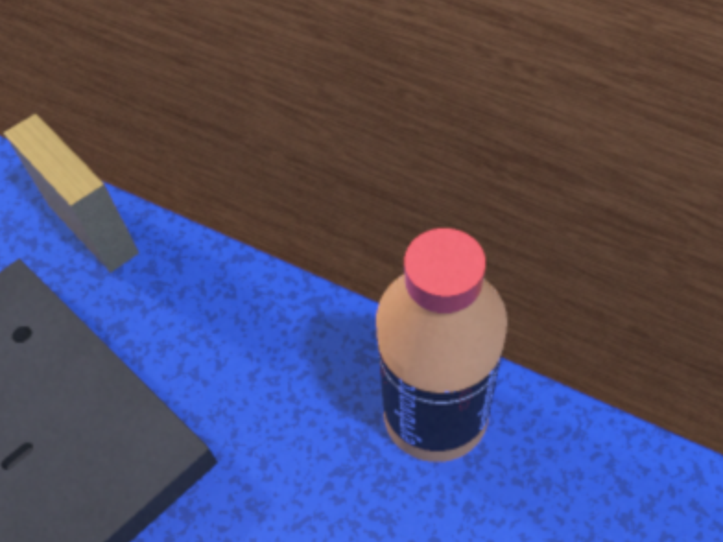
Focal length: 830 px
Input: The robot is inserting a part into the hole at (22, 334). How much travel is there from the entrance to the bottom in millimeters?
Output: about 12 millimeters
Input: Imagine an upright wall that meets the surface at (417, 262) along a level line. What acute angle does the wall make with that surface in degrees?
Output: about 90 deg
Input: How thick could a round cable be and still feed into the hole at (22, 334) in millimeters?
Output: about 10 millimeters
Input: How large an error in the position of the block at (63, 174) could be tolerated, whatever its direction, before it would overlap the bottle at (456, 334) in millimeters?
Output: about 171 millimeters
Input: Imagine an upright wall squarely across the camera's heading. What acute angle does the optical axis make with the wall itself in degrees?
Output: about 33 deg
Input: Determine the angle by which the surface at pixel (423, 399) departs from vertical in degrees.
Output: about 0 deg
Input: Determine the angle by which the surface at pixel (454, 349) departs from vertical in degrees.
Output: about 27 deg
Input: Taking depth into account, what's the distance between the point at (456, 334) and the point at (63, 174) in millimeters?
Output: about 240 millimeters
